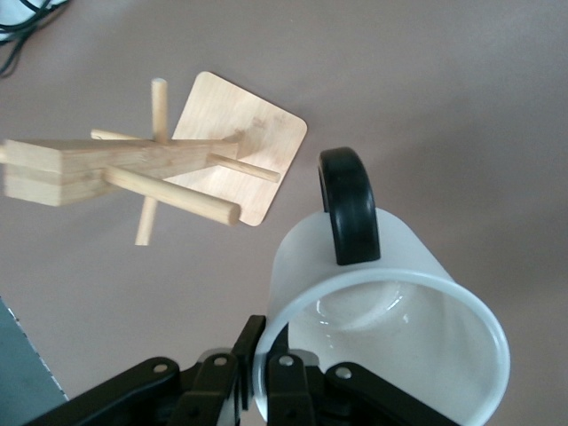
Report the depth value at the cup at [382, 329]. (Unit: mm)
198

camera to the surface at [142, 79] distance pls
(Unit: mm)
462

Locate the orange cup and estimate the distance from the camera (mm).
Not in this picture.

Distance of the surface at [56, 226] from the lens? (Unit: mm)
524

